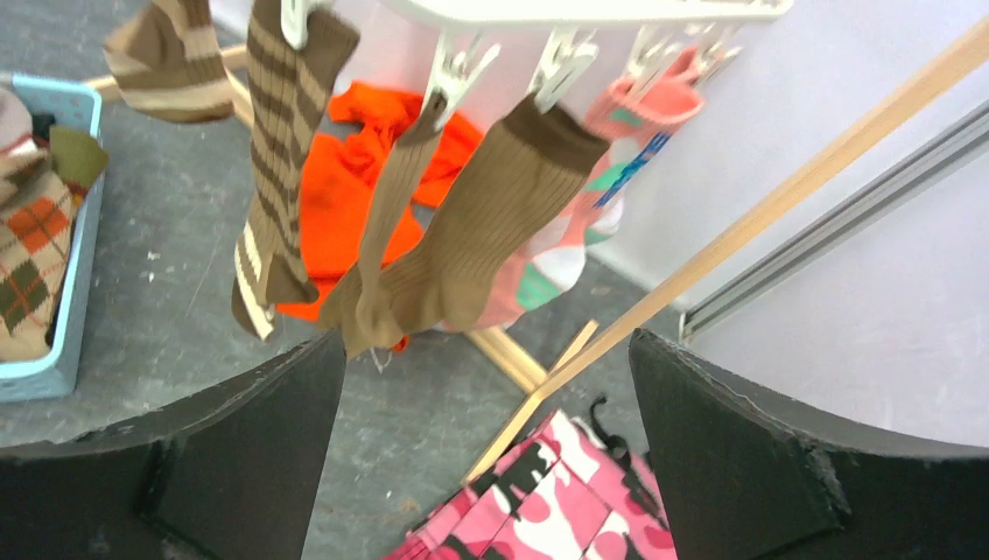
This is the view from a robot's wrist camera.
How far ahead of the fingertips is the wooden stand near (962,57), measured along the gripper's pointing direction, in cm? 14.1 centimeters
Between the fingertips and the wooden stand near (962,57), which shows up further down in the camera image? the fingertips
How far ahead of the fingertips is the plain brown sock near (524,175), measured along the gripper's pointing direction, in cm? 16.4 centimeters
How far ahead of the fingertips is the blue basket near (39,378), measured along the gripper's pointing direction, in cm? 9.3 centimeters
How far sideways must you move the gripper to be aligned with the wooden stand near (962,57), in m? right by 0.215 meters
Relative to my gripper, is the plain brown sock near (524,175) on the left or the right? right
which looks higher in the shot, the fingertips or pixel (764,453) the fingertips
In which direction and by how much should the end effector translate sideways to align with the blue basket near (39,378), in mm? left by 327 millimeters
